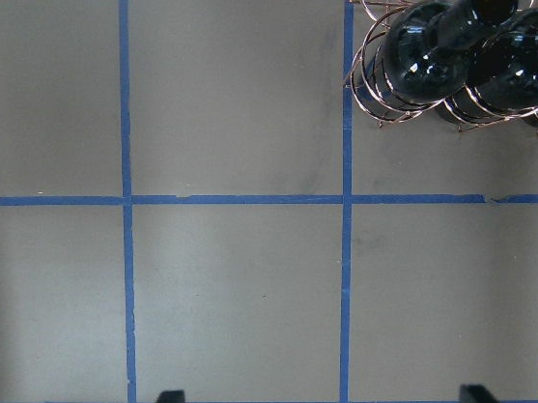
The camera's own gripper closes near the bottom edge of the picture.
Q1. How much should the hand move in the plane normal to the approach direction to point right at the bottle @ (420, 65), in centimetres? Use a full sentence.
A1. To line the gripper up with the bottle @ (420, 65) in its own frame, it should move 8.3 centimetres to the right and 16.2 centimetres up.

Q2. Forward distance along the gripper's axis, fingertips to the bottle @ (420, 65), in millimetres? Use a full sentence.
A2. Only counting the approach direction, the bottle @ (420, 65) is forward of the fingertip plane by 172 millimetres.

